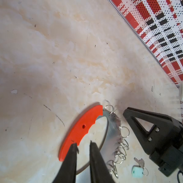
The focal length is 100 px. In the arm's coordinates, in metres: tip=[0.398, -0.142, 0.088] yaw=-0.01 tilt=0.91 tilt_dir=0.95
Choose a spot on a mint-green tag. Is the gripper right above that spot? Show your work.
Mint-green tag: at (137, 171)
Spot straight below the gripper: (51, 137)
Gap right in the image ≈ 0.234 m
Gap up in the image ≈ -0.103 m
Image right, in the arm's axes = (cos(yaw), sin(yaw)) = (cos(-0.01), sin(-0.01)) = (1.000, -0.010)
Image up, in the arm's axes = (-sin(yaw), cos(yaw)) = (0.010, 1.000)
Move = gap right × image right + gap up × image up = 0.234 × (1.000, -0.010) + (-0.103) × (0.010, 1.000) = (0.233, -0.105) m
New position = tip + move = (0.398, -0.142) + (0.233, -0.105) = (0.631, -0.247) m
Length of the move = √(0.233² + (-0.105)²) = 0.256 m
Lined up (within 0.02 m)? 0.256 ≥ 0.02, so no
